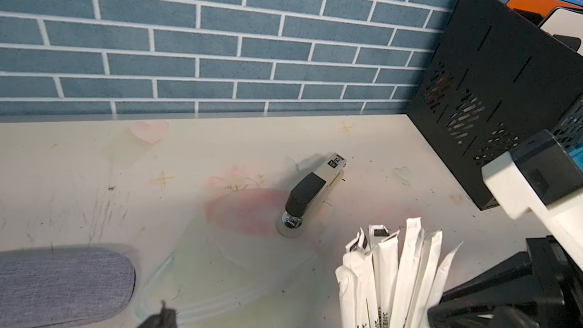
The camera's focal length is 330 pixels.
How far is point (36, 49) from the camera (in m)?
0.431
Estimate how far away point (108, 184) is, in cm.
42.4
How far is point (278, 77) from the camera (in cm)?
58.5
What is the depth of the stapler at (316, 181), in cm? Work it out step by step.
True span ≈ 13.8 cm
Endpoints: (281, 234), (336, 153)
Apparent span = sqrt((336 - 281)^2 + (234 - 153)^2) = 98 px
Depth = focal length * true span / apparent span = 330 * 13.8 / 98 = 46.5 cm
